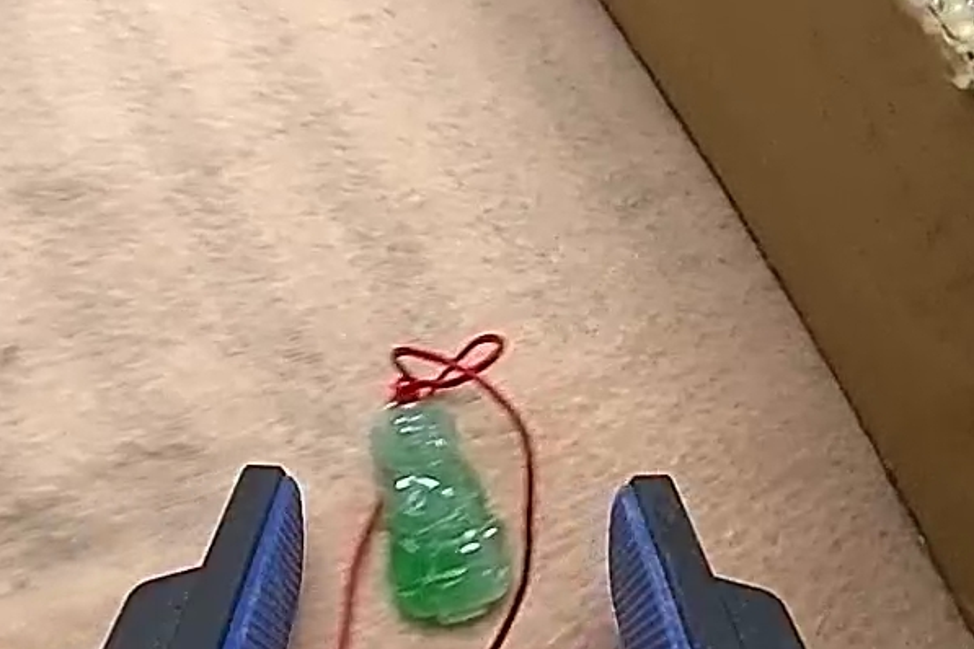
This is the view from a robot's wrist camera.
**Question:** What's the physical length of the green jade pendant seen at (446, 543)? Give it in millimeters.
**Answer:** 31 millimeters.

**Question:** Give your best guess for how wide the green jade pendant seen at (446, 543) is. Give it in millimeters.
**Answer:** 14 millimeters.

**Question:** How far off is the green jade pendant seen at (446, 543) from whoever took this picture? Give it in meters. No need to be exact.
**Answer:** 0.13 meters.

